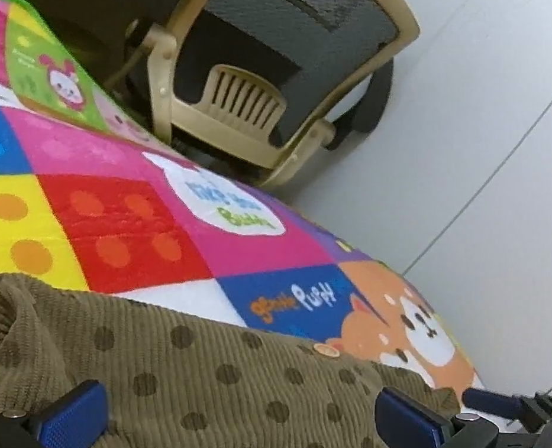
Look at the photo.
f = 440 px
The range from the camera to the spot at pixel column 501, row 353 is 65.8 centimeters.
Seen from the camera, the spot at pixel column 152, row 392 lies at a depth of 14.1 centimeters.
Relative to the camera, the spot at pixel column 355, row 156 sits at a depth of 106.9 centimeters.
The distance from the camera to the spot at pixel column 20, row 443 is 7.0 centimeters.
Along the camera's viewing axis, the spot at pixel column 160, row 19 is 76.7 centimeters out.
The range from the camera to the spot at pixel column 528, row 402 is 26.8 centimeters.
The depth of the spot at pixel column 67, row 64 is 63.2 centimeters.
